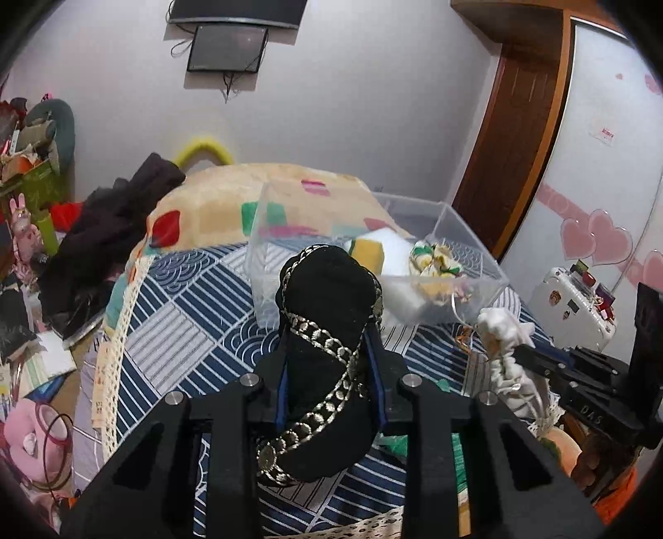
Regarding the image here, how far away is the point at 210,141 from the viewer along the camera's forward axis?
1220mm

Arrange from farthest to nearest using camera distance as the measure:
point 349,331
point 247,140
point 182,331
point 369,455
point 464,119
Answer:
point 464,119
point 247,140
point 182,331
point 369,455
point 349,331

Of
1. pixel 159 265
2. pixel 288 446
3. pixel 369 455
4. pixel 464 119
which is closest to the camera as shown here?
pixel 288 446

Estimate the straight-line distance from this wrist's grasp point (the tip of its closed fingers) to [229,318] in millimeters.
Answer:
134

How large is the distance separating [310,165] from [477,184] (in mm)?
1460

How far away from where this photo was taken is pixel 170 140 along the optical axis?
1103 millimetres

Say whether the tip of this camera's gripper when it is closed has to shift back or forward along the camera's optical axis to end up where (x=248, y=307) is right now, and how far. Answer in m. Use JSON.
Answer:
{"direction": "forward", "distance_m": 0.108}

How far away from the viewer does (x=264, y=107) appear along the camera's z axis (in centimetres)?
122.2

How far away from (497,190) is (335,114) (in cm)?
141.8

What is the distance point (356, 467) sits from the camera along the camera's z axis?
14.5 centimetres

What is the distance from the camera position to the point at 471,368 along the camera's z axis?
227mm

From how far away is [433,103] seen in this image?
1.553 m

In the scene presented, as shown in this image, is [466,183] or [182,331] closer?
[182,331]

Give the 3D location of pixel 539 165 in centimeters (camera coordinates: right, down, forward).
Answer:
(104.8, -52.0, 89.0)

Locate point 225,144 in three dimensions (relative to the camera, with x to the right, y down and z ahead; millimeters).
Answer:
(-627, -724, 1271)

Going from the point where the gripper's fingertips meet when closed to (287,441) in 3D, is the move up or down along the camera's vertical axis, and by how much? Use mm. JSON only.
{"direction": "down", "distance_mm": 24}

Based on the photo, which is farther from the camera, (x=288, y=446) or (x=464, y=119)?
(x=464, y=119)

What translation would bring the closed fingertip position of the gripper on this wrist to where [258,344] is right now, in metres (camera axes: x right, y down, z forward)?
(-0.065, 0.033, 0.082)

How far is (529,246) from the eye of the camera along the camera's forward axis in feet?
3.454

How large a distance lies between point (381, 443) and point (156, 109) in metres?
1.624

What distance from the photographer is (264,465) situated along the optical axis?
0.217 ft

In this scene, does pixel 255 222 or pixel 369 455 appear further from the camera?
pixel 255 222

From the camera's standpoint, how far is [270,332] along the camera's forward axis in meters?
0.224

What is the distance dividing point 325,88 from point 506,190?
155.8 centimetres

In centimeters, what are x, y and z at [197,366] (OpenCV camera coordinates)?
(-11.4, 8.3, 18.2)

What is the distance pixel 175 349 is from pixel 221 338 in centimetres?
4.5

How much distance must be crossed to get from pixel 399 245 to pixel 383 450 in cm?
22.6
